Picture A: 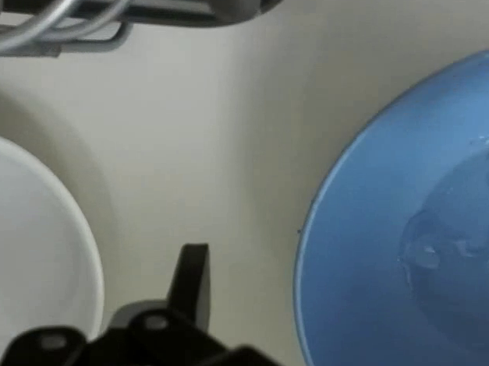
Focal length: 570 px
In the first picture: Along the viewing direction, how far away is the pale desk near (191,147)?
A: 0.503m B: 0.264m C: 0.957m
B
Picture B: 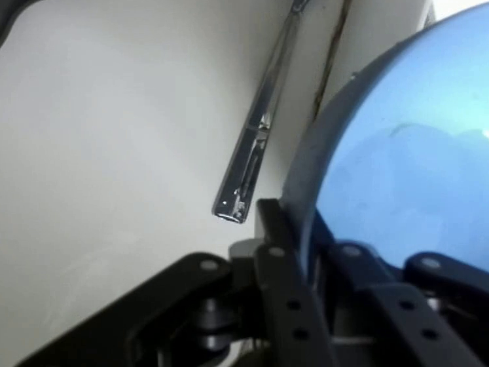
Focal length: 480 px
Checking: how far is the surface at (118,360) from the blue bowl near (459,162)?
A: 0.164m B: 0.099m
A
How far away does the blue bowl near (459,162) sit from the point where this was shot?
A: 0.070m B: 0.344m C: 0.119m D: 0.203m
D
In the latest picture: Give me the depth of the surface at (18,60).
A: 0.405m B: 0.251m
B
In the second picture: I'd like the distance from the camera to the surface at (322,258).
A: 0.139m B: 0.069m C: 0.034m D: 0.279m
A
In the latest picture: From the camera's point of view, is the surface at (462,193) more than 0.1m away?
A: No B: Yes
B
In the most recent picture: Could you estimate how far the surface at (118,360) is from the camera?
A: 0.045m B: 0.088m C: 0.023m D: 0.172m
B
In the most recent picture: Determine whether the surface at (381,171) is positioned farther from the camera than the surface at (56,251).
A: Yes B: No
B
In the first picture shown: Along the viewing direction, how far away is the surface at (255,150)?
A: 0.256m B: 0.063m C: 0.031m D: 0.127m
A
